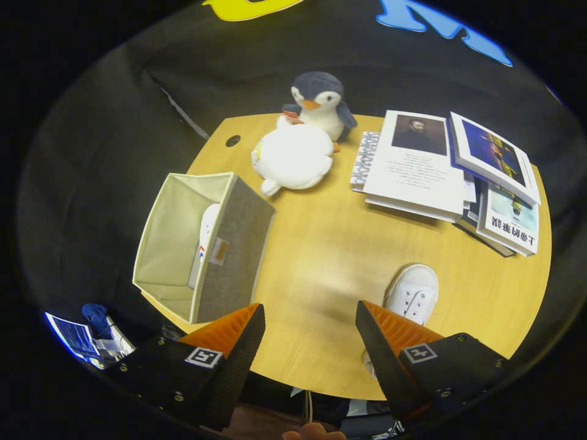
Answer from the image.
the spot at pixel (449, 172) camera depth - 0.25 m.
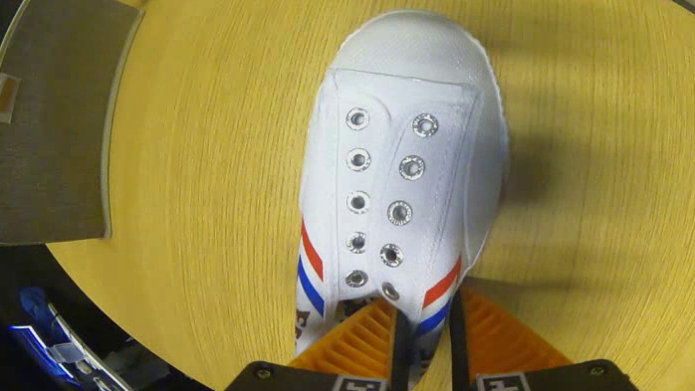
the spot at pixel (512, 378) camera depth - 0.07 m.
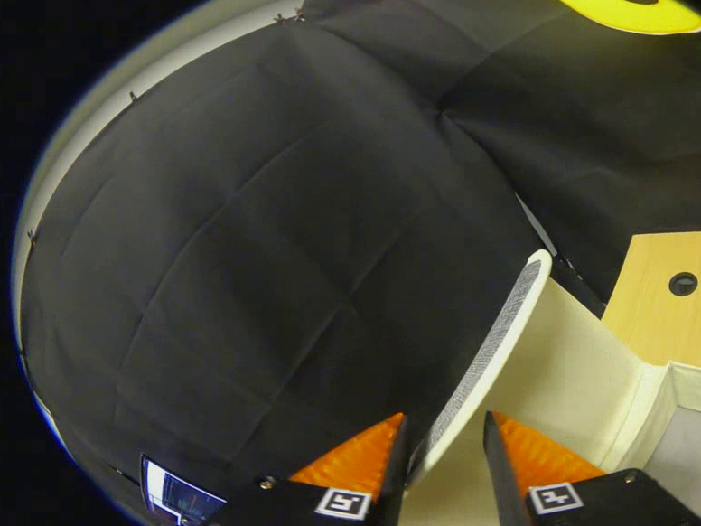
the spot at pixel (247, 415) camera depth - 0.65 m.
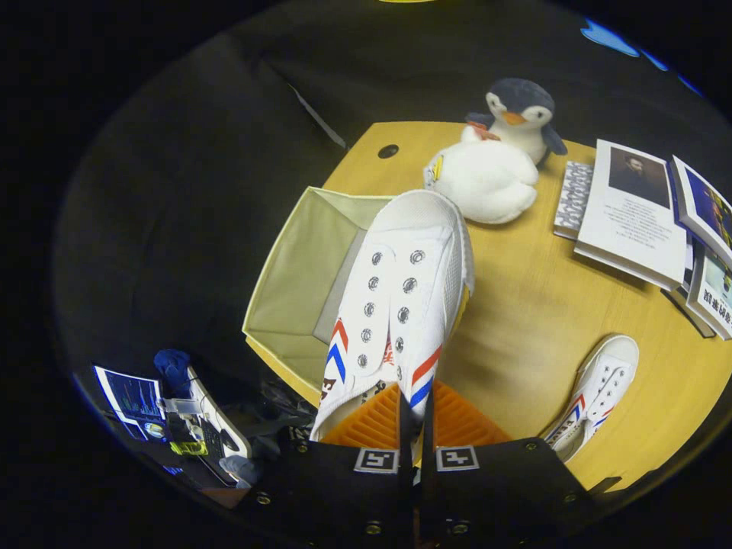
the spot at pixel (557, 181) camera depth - 0.33 m.
